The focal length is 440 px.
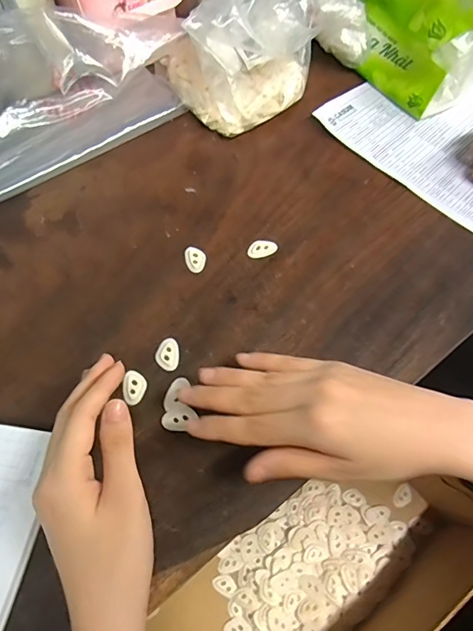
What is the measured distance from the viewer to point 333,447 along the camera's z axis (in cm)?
25.6

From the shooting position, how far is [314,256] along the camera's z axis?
38.7cm

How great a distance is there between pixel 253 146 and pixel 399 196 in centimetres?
15.2

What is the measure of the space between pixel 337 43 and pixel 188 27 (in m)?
0.17

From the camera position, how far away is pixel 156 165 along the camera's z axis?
0.44m

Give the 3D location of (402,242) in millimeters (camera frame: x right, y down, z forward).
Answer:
(148, -65, 395)

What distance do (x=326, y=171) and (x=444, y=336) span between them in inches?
7.65

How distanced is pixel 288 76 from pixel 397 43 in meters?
0.13

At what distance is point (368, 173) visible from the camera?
43.5 centimetres

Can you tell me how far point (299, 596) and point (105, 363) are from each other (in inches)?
11.93

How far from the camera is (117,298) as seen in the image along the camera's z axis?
0.37 meters

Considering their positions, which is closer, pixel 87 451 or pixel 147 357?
pixel 87 451

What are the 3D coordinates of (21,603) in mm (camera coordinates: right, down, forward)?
(-131, 176, 270)

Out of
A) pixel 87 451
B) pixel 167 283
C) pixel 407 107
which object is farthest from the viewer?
pixel 407 107

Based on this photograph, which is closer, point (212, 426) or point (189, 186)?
point (212, 426)

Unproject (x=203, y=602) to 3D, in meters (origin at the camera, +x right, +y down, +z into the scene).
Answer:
(-0.032, 0.281, 0.432)

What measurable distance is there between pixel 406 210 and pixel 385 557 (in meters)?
0.34

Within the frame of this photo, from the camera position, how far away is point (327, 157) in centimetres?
44.2

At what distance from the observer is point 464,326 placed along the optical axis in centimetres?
35.3

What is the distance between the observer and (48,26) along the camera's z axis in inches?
15.84

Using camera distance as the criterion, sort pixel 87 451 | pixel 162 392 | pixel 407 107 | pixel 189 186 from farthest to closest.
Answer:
pixel 407 107
pixel 189 186
pixel 162 392
pixel 87 451

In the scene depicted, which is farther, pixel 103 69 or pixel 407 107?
pixel 407 107

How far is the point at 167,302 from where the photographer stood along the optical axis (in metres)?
0.37
